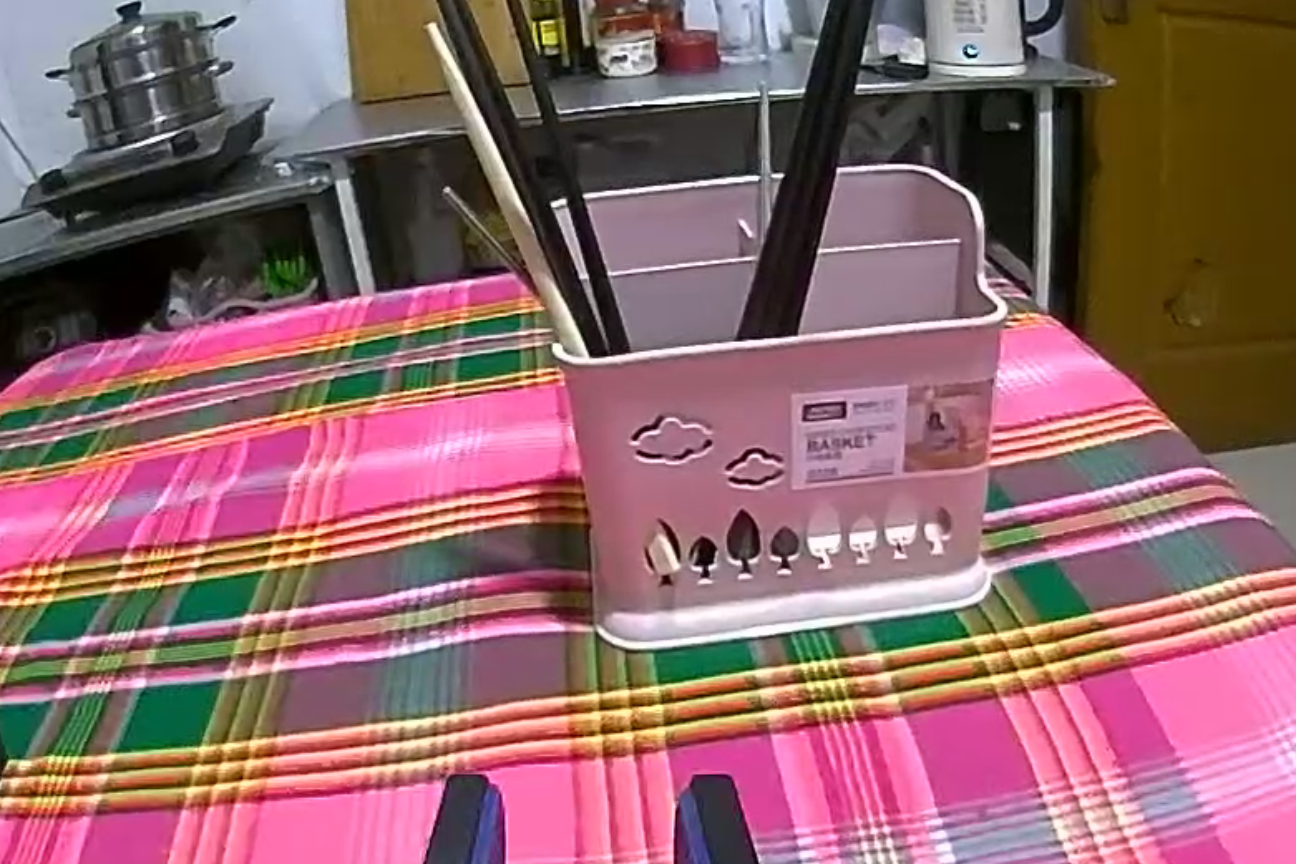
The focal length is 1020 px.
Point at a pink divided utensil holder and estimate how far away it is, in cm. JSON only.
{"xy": [765, 485], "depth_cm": 33.1}
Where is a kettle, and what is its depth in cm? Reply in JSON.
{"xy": [978, 20], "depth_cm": 118.4}
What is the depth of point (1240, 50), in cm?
125.3
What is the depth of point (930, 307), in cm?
34.3
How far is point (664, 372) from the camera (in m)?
0.308
